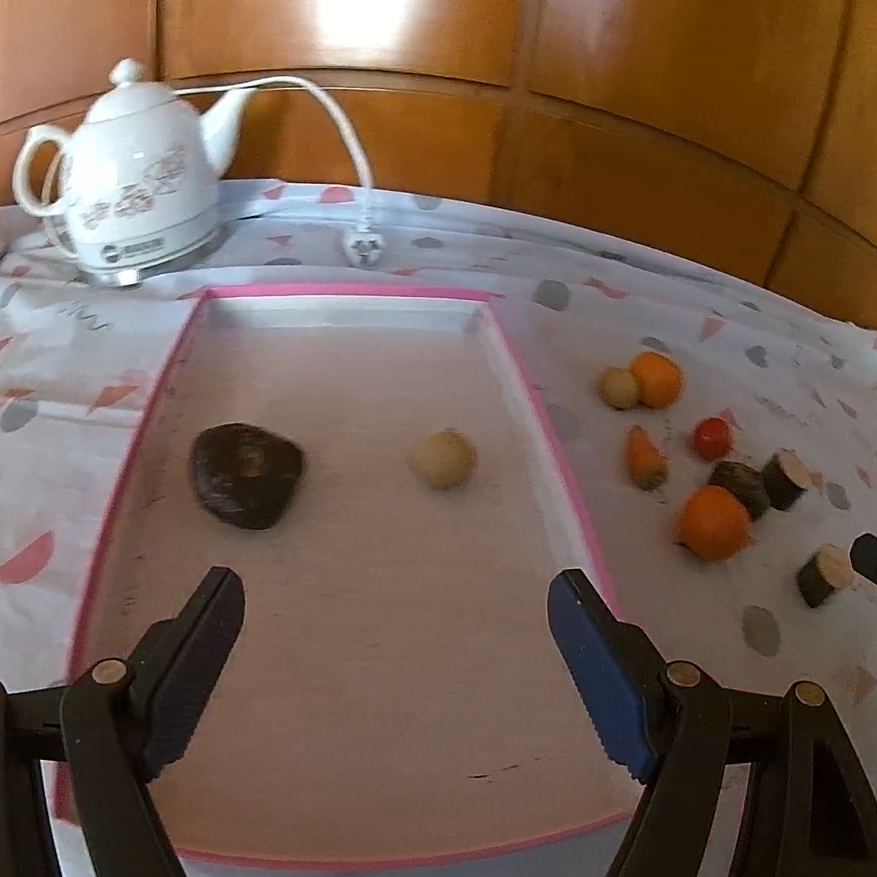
Q: How wide do my fingers need to spread to hold the dark brown fruit seen at 247,476 in cm? Round it. Don't use digits.
A: Five centimetres.
Q: distance from the pink-rimmed tray seen at 556,464 to the dark brown fruit seen at 247,476 in cm? Round it. Don't use digits.
A: Thirteen centimetres.
Q: Could you tell me whether the beige round fruit seen at 444,460 would fit into a gap 6 centimetres wide?
A: Yes.
Q: What's the distance to the beige round fruit seen at 444,460 from the camera position in cm? Round it. Don't use digits.
A: Twenty-one centimetres.
Q: Please tell me the depth of the white kettle as seen from the camera. Measure in cm. Round it. Don't use digits.
A: Thirty centimetres.
